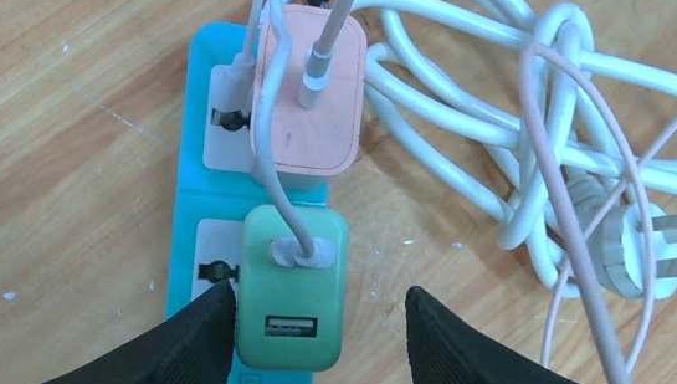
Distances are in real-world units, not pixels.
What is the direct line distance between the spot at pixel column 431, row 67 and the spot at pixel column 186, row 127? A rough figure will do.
approx 10 cm
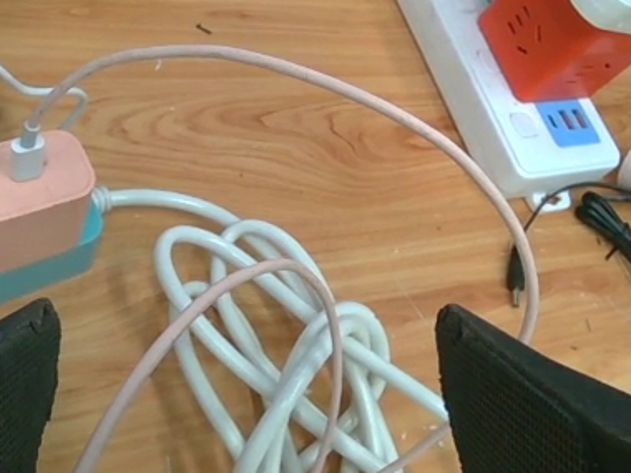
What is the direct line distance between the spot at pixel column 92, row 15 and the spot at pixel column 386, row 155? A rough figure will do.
approx 17 cm
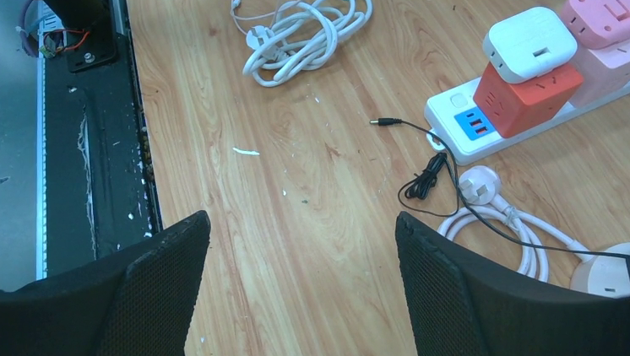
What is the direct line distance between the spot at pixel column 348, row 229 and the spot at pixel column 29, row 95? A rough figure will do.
approx 48 cm
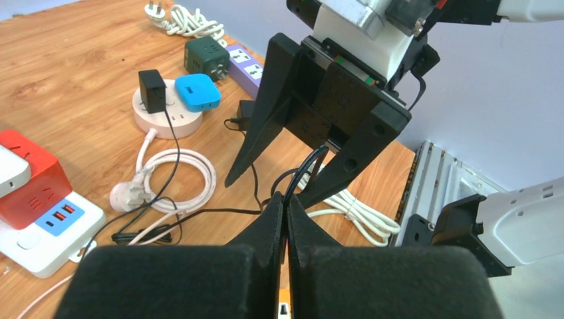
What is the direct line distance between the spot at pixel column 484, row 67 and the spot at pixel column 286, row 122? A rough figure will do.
approx 45 cm
